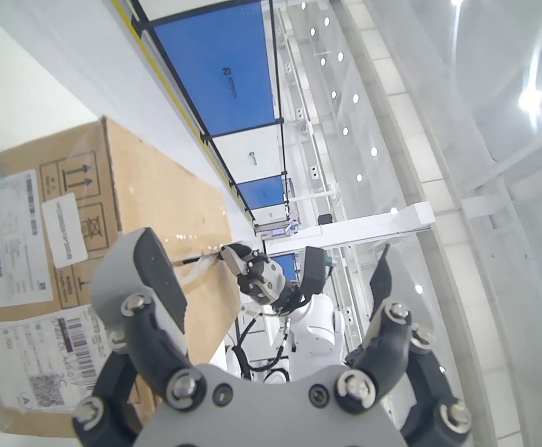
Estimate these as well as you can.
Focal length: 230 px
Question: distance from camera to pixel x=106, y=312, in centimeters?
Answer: 7.9

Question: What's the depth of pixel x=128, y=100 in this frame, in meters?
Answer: 1.540

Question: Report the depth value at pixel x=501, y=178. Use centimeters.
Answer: 392.5

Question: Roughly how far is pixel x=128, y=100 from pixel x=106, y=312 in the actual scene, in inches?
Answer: 75.9

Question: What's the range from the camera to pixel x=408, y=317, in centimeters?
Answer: 7.8

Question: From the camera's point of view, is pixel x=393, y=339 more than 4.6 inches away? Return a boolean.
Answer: false

